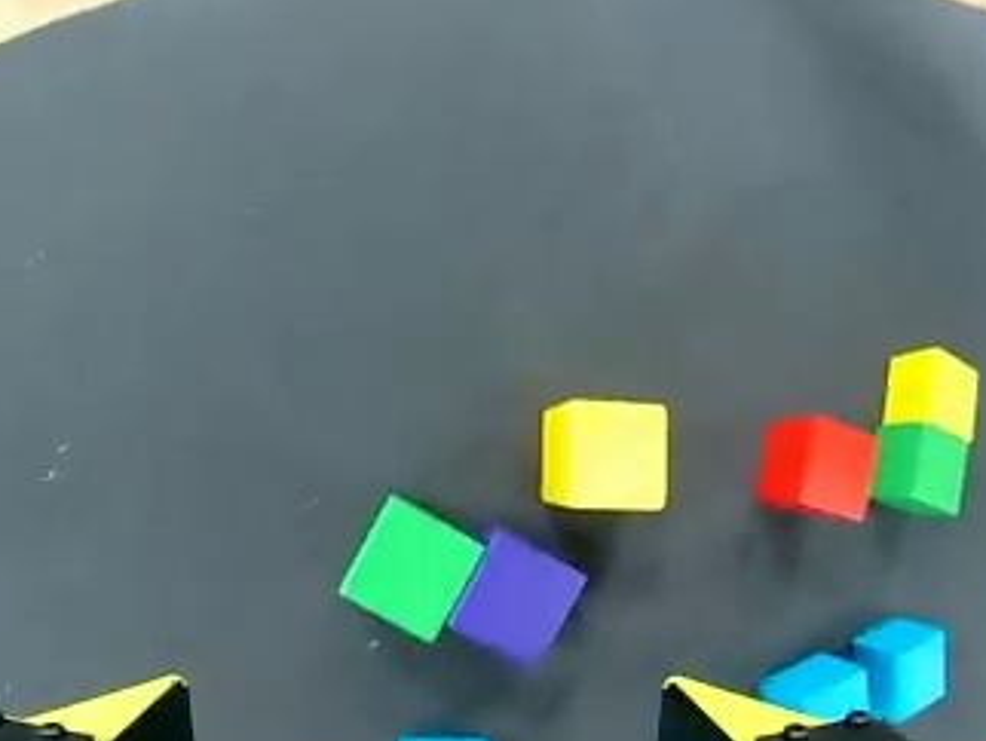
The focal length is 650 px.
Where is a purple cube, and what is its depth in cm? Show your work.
Location: (522, 592)
Edge pixels: (493, 646), (541, 550)
Size in the image = √((541 − 493)² + (646 − 550)²) = 107 px
Physical size ≈ 3.0 cm
Distance = focal length × physical size ÷ size in the image = 650 × 3.0 ÷ 107 = 18.2 cm
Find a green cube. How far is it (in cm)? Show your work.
Location: (411, 567)
Edge pixels: (383, 620), (439, 518)
Size in the image = √((439 − 383)² + (620 − 518)²) = 116 px
Physical size ≈ 3.2 cm
Distance = focal length × physical size ÷ size in the image = 650 × 3.2 ÷ 116 = 17.9 cm
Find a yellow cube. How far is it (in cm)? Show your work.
Location: (601, 445)
Edge pixels: (603, 402), (603, 509)
Size in the image = 509 − 402 = 107 px
Physical size ≈ 3.0 cm
Distance = focal length × physical size ÷ size in the image = 650 × 3.0 ÷ 107 = 18.2 cm
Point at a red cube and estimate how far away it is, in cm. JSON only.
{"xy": [819, 466], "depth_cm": 18.5}
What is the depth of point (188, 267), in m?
0.198
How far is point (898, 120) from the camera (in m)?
0.228
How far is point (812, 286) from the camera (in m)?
0.219
